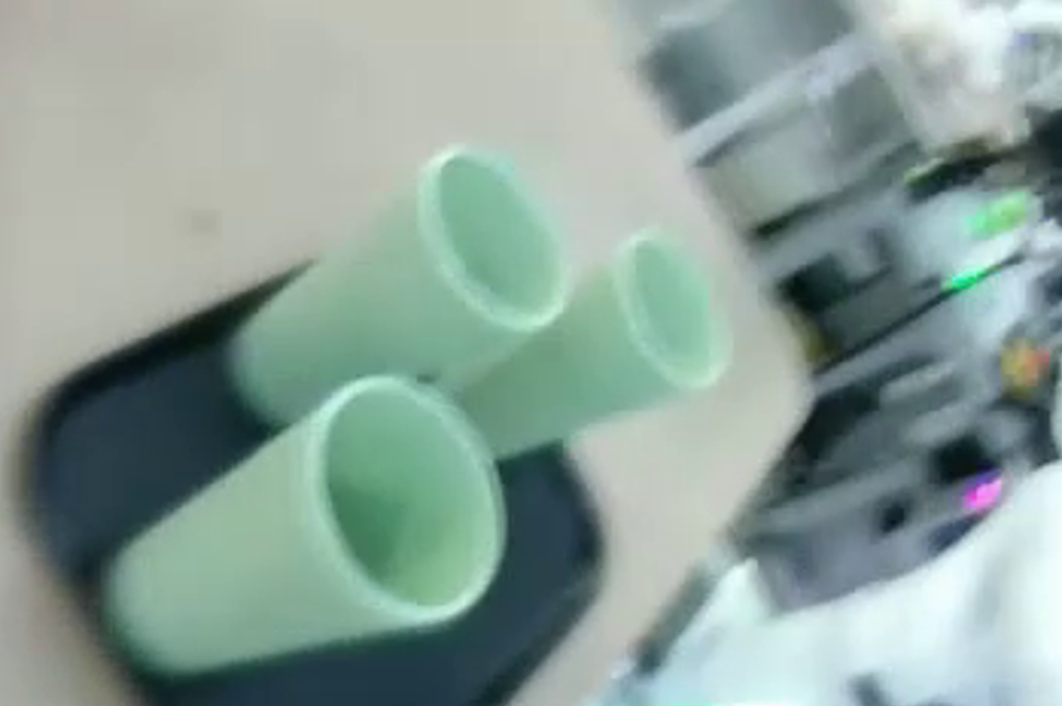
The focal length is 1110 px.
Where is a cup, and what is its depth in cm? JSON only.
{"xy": [244, 573], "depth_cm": 38.3}
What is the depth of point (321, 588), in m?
0.36
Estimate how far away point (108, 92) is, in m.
0.56
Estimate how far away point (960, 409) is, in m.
2.61
